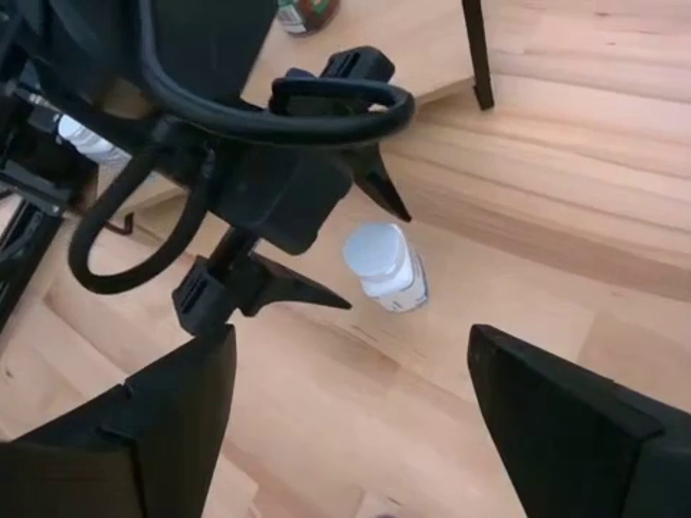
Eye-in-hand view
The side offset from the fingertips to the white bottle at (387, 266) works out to 3.6 cm to the right.
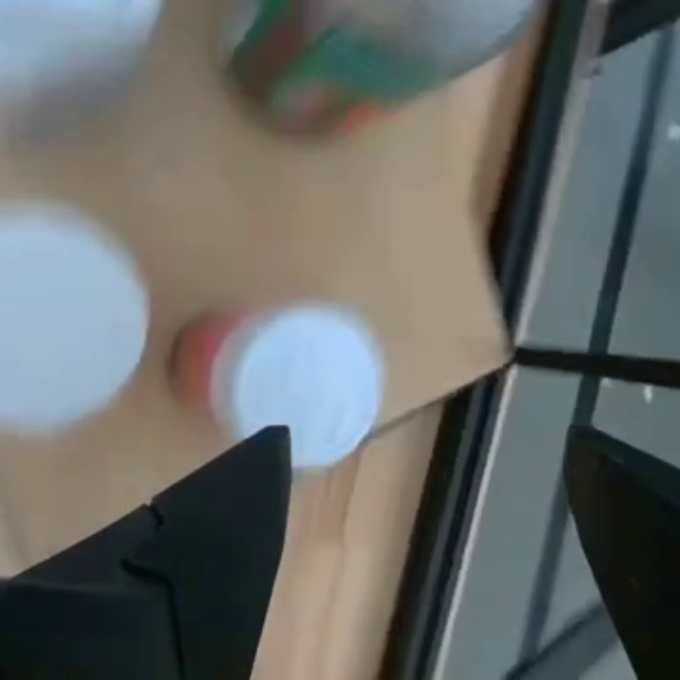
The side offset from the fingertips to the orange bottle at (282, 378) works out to 3.3 cm to the left.
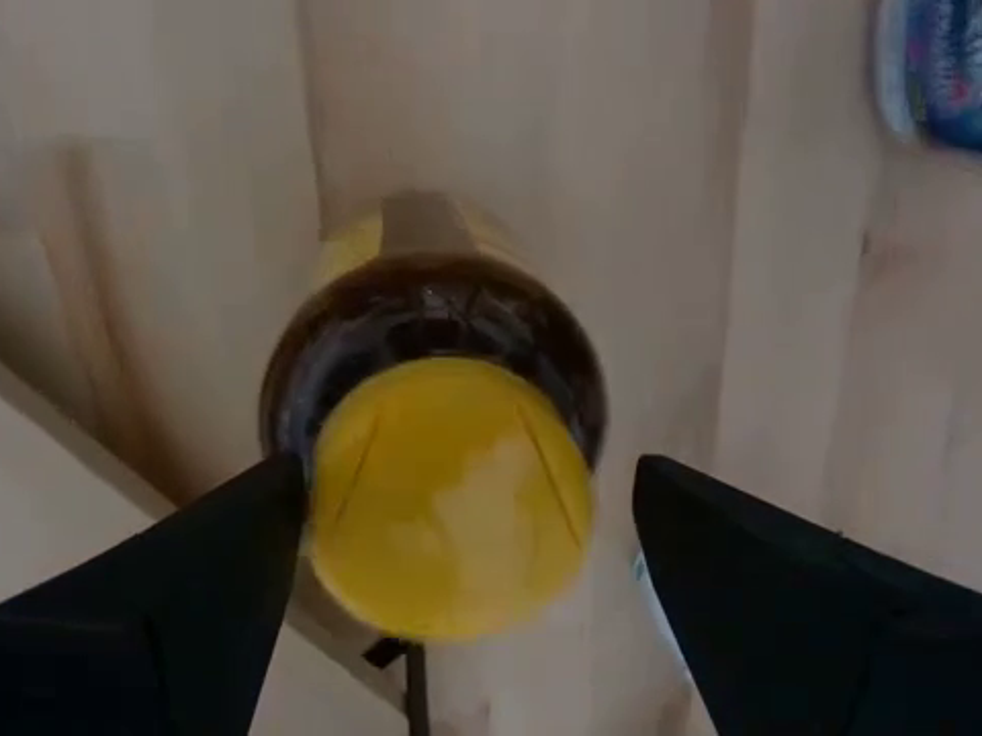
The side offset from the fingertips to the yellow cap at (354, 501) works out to 2.0 cm to the left.
